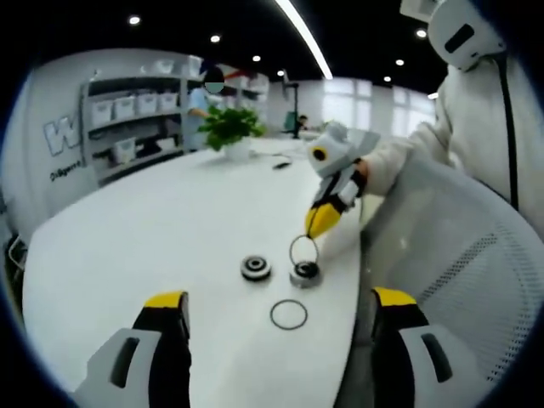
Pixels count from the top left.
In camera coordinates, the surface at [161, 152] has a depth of 194.4 centimetres.
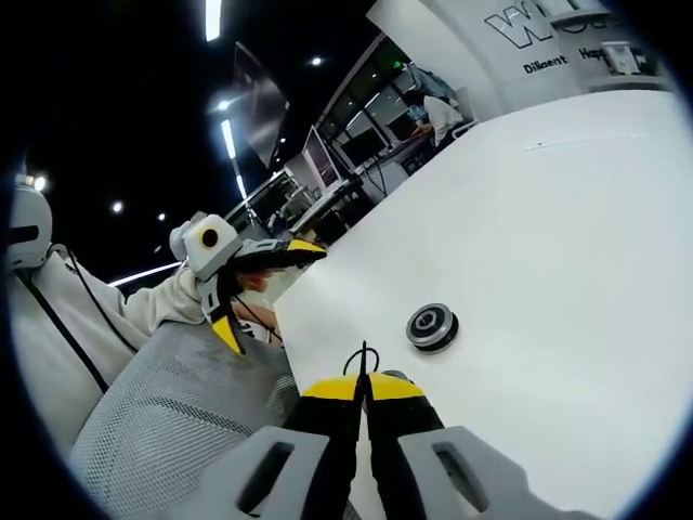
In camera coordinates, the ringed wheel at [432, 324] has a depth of 17.1 centimetres.
